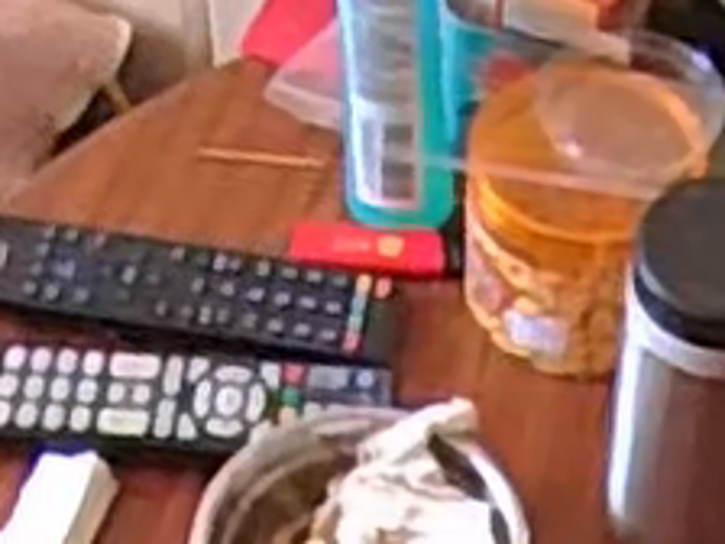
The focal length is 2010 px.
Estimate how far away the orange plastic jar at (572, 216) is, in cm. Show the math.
Edges: (586, 56), (586, 377)
Real size ≈ 13.7 cm
Size in the image = 377 - 56 = 321 px
Distance = focal length * real size / size in the image = 2010 * 13.7 / 321 = 85.8 cm
